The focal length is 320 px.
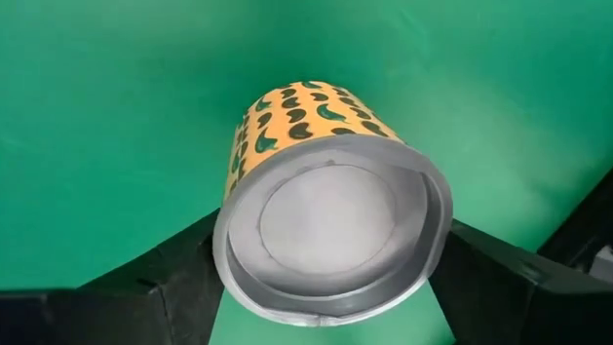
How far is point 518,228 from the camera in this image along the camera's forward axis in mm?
188

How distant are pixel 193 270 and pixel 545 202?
0.19 metres

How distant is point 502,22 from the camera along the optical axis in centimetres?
14.3

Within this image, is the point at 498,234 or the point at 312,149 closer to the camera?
the point at 312,149

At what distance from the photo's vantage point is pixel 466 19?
14.4 cm

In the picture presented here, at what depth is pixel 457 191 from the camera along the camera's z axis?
0.594 ft

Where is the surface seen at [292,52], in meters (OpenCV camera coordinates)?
(-0.006, -0.054, 0.142)

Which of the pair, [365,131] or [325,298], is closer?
[365,131]

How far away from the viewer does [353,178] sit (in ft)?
0.28

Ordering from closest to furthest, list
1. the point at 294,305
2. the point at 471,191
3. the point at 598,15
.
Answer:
the point at 294,305 → the point at 598,15 → the point at 471,191

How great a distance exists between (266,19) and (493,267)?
4.81 inches

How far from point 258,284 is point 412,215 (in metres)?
0.05

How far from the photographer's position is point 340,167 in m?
0.08

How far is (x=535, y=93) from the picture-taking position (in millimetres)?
155

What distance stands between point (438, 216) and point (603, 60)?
0.445ft

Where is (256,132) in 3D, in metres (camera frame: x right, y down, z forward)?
(-0.014, -0.011, 0.088)

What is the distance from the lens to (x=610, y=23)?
14.1cm

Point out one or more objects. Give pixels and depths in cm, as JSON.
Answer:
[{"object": "orange patterned can", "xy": [325, 211], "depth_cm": 8.8}]
